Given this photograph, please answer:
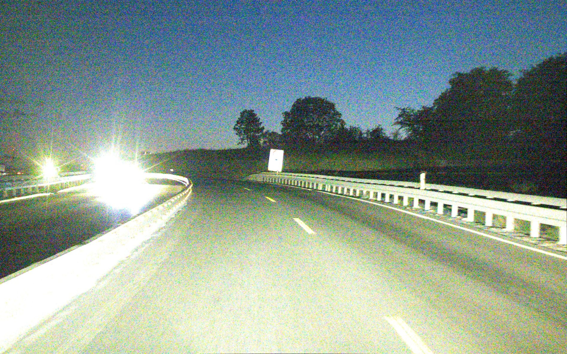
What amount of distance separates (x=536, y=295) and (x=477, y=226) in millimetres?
13319

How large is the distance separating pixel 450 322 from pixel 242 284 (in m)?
3.59

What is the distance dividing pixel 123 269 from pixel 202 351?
628 centimetres

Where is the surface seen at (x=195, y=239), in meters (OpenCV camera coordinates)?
(-1.68, 1.28, 19.79)

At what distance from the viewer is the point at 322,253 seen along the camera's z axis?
17239 mm

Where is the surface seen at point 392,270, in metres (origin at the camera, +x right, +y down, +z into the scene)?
(1.62, 1.42, 14.81)

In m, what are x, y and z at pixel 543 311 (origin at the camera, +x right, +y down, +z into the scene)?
(2.80, 1.47, 10.81)

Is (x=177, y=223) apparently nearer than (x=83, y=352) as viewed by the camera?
No

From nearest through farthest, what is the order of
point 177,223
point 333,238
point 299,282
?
point 299,282 → point 333,238 → point 177,223

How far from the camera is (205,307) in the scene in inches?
415

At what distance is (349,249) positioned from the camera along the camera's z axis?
18.1 meters

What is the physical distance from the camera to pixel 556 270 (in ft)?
48.6

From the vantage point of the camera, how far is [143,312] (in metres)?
10.3

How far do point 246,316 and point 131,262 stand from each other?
5646 mm

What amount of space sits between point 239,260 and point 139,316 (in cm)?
568

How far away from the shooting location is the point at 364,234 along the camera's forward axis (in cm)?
2185

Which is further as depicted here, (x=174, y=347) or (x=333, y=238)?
(x=333, y=238)

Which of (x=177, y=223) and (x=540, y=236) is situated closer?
(x=540, y=236)

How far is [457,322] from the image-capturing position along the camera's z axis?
9833 mm

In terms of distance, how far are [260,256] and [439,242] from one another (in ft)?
16.7

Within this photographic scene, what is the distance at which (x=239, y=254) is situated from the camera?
661 inches

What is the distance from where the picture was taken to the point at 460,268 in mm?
15225

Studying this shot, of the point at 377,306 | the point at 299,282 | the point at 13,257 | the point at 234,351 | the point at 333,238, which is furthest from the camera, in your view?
the point at 333,238
